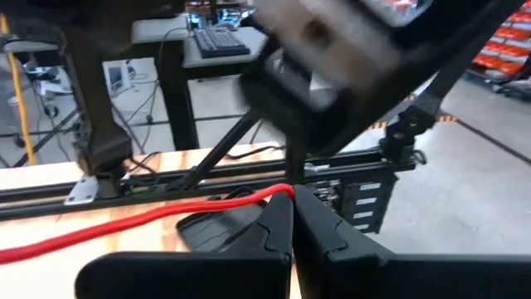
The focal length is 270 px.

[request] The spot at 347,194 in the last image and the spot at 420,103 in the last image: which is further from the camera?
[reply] The spot at 347,194 in the last image
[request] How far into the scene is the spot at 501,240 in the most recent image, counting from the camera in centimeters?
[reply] About 131.5 centimeters
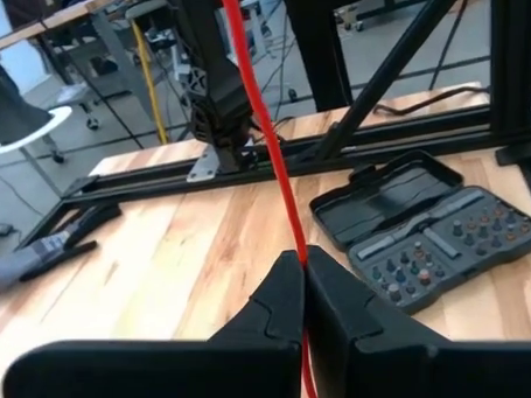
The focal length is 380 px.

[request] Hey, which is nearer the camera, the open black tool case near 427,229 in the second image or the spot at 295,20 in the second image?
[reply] The open black tool case near 427,229 in the second image
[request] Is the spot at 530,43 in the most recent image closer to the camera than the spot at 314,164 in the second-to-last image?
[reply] Yes
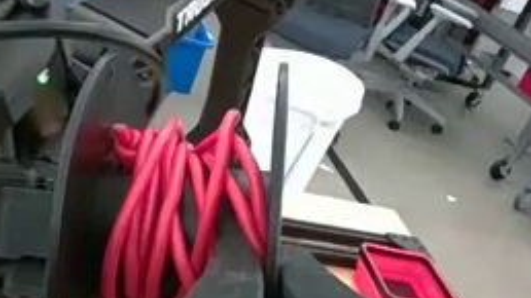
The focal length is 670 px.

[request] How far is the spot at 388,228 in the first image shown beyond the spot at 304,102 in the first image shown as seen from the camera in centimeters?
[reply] About 131.4 centimeters
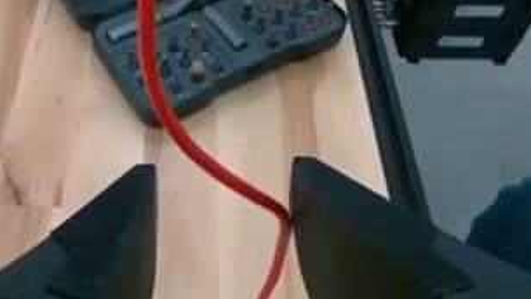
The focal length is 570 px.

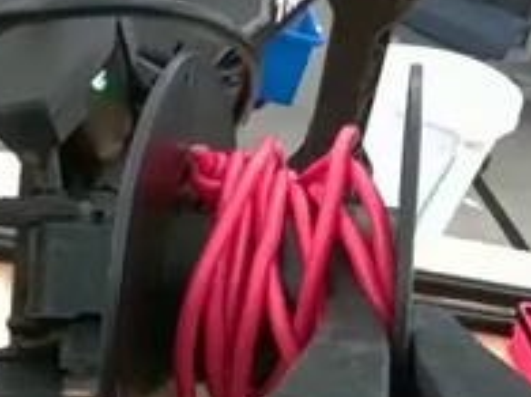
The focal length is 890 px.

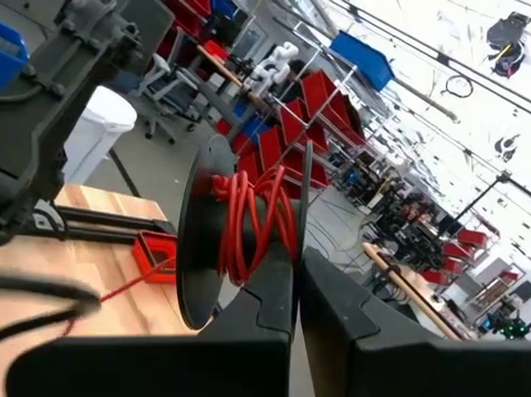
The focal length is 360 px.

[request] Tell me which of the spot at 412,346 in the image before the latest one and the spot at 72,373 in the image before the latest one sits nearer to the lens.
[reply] The spot at 412,346 in the image before the latest one
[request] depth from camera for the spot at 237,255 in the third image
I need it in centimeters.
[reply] About 9.8 centimeters
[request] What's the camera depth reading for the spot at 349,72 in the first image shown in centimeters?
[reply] About 6.0 centimeters
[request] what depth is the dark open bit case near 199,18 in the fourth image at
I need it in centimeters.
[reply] About 37.8 centimeters
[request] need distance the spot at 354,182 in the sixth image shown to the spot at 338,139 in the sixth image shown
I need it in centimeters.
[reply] About 174.8 centimeters
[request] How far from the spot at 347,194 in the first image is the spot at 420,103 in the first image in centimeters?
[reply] About 23.7 centimeters
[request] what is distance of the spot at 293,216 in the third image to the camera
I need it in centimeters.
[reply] About 99.9 centimeters
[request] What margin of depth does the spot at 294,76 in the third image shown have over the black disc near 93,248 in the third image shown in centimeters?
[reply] About 196.6 centimeters
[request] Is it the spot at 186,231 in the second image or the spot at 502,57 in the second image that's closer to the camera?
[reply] The spot at 502,57 in the second image
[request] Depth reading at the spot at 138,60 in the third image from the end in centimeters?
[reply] About 35.2 centimeters
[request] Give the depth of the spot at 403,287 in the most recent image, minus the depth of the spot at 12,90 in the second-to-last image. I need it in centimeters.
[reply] 200.9 centimeters
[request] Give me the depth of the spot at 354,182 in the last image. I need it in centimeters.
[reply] About 536.2 centimeters
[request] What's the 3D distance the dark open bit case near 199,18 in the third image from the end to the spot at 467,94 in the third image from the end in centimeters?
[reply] About 110.2 centimeters
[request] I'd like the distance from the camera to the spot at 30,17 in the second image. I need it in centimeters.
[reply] About 272.2 centimeters
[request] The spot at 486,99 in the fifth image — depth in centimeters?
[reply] About 206.5 centimeters
